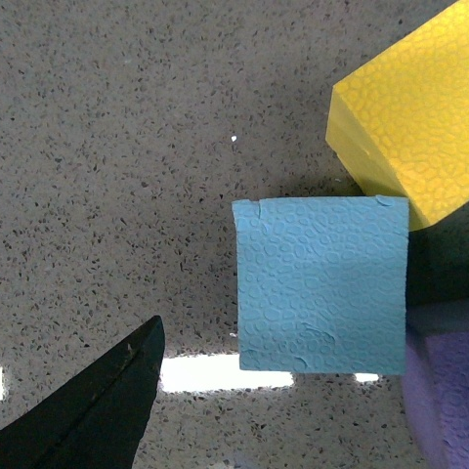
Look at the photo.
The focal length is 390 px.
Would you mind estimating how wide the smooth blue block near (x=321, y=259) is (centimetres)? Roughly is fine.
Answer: Around 5 centimeters.
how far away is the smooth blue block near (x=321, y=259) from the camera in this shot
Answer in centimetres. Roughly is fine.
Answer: Around 13 centimeters.
